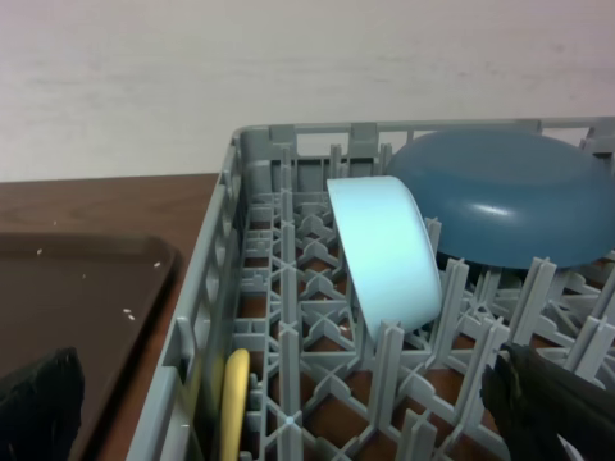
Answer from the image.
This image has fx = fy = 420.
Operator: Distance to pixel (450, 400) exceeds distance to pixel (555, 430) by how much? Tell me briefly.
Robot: About 20.8 cm further away.
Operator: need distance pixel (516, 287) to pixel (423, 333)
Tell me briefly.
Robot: They're about 10.4 cm apart.
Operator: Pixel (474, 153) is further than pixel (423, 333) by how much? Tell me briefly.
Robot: Depth difference is 5.4 cm.
